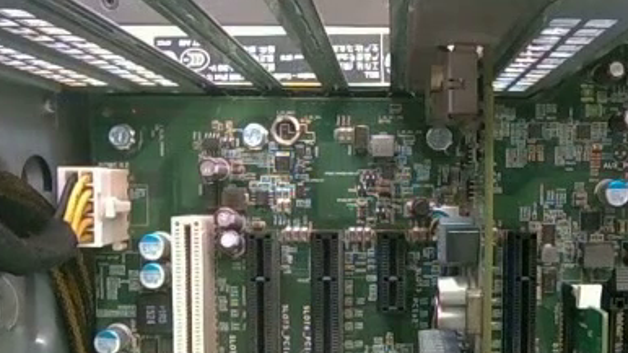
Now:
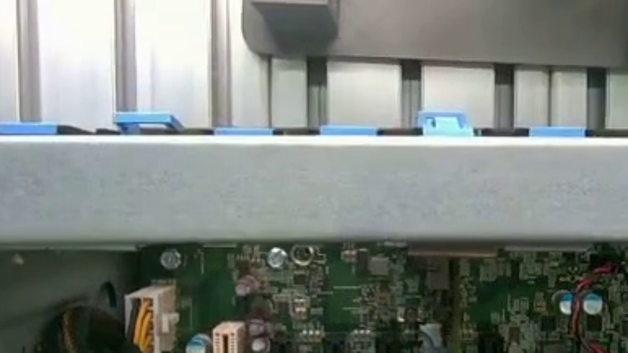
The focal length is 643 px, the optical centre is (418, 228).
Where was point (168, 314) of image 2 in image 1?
[116, 199]
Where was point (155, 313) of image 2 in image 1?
[96, 191]
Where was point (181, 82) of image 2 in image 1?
out of view
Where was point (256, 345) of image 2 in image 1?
[226, 240]
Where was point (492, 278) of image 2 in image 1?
[520, 164]
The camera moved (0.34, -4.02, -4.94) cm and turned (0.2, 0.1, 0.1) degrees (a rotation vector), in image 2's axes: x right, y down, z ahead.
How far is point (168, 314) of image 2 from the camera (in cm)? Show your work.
In image 1: (116, 199)
Lens distortion: small
Without the rotation = (116, 199) rotated by (-0.2, -0.1, -0.1) degrees = (115, 202)
Parallax in y = 202 - 314 = -112 px
Pixels from centre = 202 - 228 = -26 px
Depth = (focal length * move down - pixels from centre * move ahead) / parallax = (643 * (-4.02) - (-26) * (-4.94)) / (-112) = (-2584.86 - 128.44) / (-112) = -2713.3 / (-112) = 24.2 cm
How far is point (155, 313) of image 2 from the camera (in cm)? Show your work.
In image 1: (96, 191)
Lens distortion: small
Without the rotation = (96, 191) rotated by (-0.2, -0.1, -0.1) degrees = (95, 194)
Parallax in y = 194 - 313 = -119 px
Pixels from centre = 194 - 228 = -34 px
Depth = (focal length * move down - pixels from centre * move ahead) / parallax = (643 * (-4.02) - (-34) * (-4.94)) / (-119) = (-2584.86 - 167.96) / (-119) = -2752.82 / (-119) = 23.1 cm
